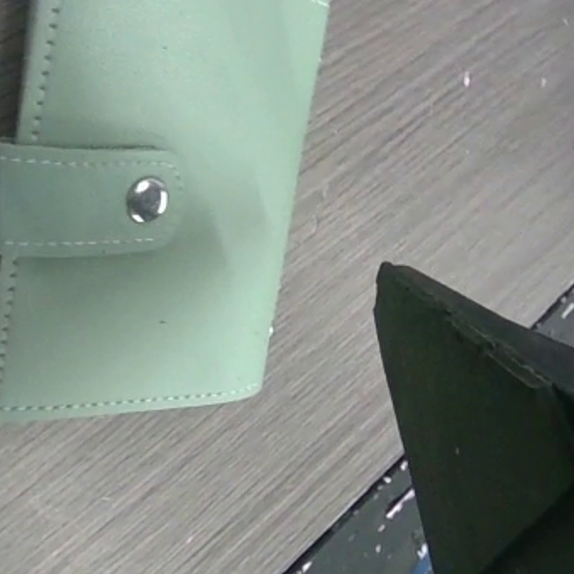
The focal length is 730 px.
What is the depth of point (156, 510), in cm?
20.5
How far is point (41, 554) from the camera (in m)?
0.185
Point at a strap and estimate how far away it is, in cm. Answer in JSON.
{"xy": [78, 202], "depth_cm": 14.4}
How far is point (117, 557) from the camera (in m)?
0.201
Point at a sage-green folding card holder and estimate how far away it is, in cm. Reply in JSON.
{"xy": [137, 185], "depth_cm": 15.0}
